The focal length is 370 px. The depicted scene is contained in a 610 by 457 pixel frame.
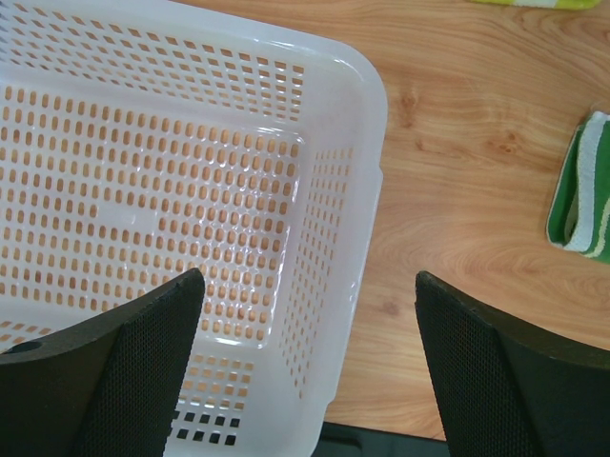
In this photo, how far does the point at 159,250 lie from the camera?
1.007 feet

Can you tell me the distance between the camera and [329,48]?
196 millimetres

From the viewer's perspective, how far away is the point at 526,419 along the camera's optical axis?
73mm

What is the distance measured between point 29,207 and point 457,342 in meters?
0.335

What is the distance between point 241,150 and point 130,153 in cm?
8.9

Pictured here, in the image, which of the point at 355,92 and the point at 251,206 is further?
the point at 251,206

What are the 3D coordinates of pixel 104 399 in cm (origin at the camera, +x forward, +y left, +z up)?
(7.9, 4.4, -3.6)

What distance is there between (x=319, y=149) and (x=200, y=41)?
0.112 m

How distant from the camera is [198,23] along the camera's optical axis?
18.9 cm

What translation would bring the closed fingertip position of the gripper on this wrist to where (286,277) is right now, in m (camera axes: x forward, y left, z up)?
(0.158, 0.019, -0.018)

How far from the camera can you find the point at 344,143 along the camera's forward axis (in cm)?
22.7

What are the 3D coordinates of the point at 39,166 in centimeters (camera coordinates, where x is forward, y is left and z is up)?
(29.5, 21.9, 5.2)

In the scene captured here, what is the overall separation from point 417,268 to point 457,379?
22.0cm

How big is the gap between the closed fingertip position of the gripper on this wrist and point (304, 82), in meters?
0.133

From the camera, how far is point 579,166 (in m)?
0.297

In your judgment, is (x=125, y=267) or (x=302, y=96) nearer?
(x=302, y=96)

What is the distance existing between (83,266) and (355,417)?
271 millimetres

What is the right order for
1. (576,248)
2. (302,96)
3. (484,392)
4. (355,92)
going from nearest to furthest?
(484,392), (355,92), (302,96), (576,248)

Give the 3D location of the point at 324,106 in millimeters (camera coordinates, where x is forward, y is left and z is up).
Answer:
(242, -9, 82)

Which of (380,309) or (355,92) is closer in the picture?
(355,92)

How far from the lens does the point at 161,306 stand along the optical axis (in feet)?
0.357

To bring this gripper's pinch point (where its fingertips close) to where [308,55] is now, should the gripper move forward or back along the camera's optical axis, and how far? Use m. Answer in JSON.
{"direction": "forward", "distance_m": 0.048}

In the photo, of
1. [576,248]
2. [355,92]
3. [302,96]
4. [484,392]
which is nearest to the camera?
[484,392]

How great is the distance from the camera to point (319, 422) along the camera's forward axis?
22.3 centimetres

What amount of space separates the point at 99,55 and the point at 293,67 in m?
0.132

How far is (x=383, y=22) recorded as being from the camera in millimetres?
295

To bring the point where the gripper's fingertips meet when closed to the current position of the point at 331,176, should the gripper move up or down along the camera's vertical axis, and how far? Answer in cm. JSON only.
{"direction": "up", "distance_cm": 5.6}
